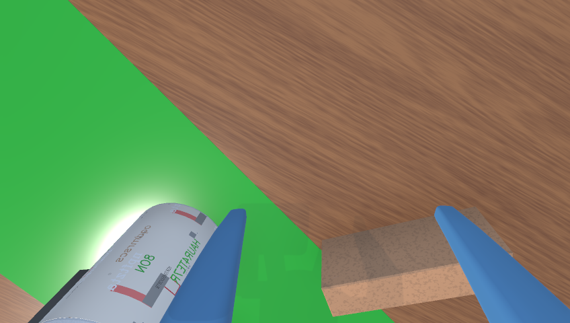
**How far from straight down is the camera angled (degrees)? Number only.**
25

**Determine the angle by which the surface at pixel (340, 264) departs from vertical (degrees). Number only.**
0

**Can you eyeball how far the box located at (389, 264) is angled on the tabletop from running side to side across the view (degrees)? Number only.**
20

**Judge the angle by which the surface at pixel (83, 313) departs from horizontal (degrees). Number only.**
90

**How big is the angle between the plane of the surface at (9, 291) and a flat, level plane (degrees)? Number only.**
0

